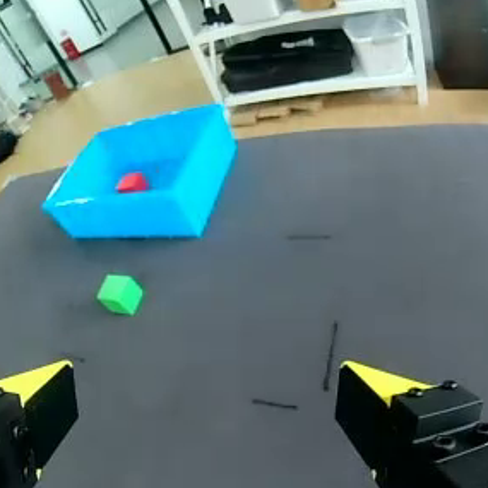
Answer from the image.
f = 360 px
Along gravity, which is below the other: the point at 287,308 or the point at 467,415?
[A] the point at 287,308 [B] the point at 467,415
[A] the point at 287,308
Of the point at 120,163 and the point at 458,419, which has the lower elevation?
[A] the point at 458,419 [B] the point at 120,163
[B] the point at 120,163
